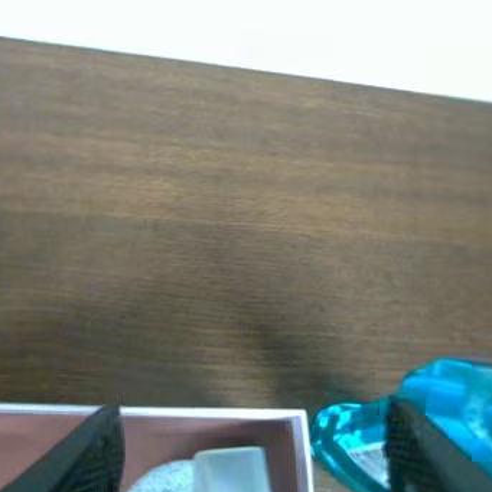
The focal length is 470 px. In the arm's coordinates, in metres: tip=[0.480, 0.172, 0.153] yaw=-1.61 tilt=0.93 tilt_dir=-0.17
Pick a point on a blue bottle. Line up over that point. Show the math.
Blue bottle: at (471, 424)
Going straight down, the gripper lands at: (181, 474)
Gap right in the picture ≈ 0.074 m
Gap up in the picture ≈ 0.007 m
Picture right, in the arm's axes = (cos(yaw), sin(yaw)) = (cos(-1.61), sin(-1.61)) = (-0.039, -0.999)
Picture up, in the arm's axes = (-sin(yaw), cos(yaw)) = (0.999, -0.039)
Move = gap right * picture right + gap up * picture up = 0.074 * (-0.039, -0.999) + 0.007 * (0.999, -0.039) = (0.004, -0.074) m
Goal = tip + move = (0.480, 0.172) + (0.004, -0.074) = (0.484, 0.098) m
Length of the move = sqrt(0.004^2 + (-0.074)^2) = 0.074 m
Lined up before moving (within 0.02 m)? 0.074 >= 0.02, so no
